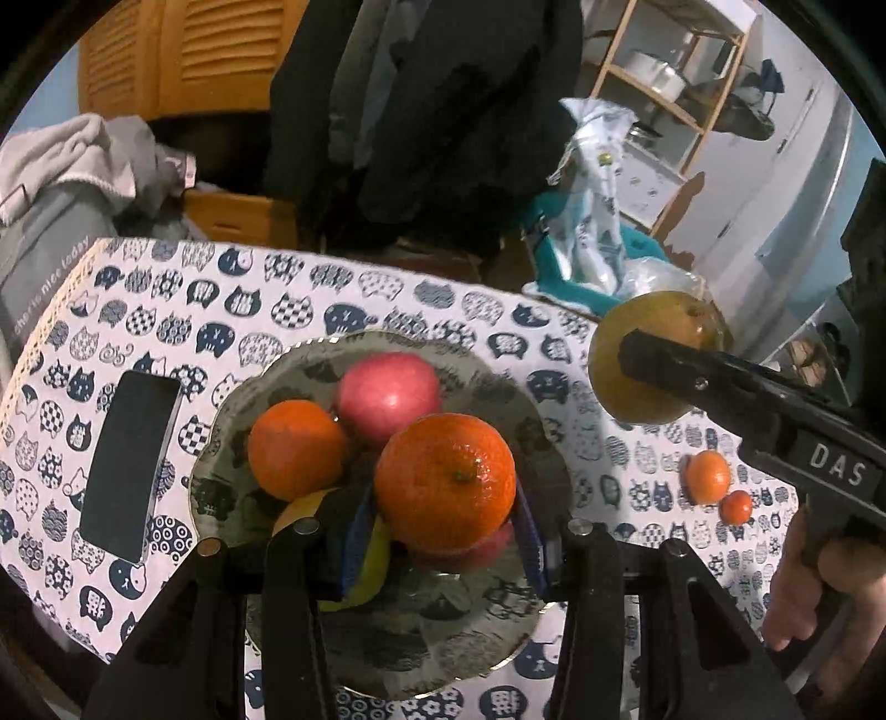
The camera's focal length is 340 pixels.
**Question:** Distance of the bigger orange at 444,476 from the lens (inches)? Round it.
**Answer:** Around 4 inches

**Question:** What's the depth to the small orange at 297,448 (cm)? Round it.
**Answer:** Around 18 centimetres

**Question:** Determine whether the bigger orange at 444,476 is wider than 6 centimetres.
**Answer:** Nope

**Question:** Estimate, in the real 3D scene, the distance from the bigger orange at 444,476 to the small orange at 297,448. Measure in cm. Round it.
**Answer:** Around 13 centimetres

